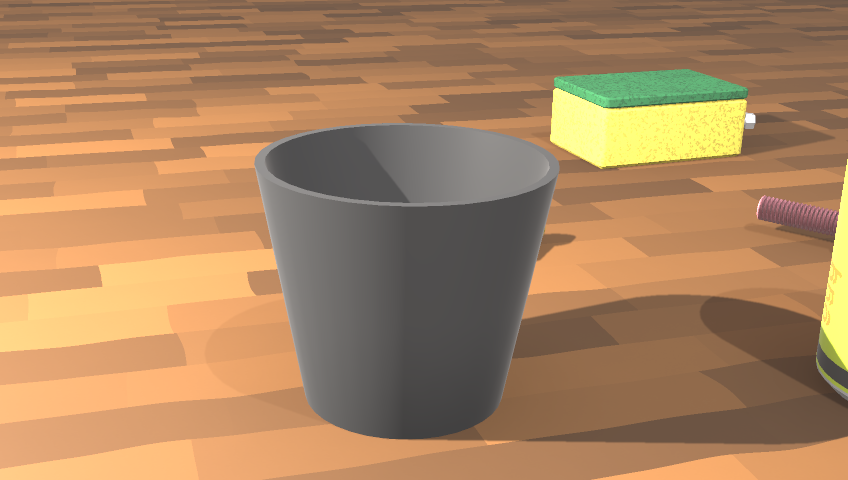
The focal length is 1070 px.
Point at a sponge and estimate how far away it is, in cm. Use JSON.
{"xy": [647, 117], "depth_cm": 59.5}
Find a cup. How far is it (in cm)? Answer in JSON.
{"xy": [405, 273], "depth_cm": 29.0}
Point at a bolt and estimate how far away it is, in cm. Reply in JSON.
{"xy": [798, 215], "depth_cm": 48.6}
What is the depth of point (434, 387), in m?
0.311
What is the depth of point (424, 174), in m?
0.365
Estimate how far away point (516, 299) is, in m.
0.315
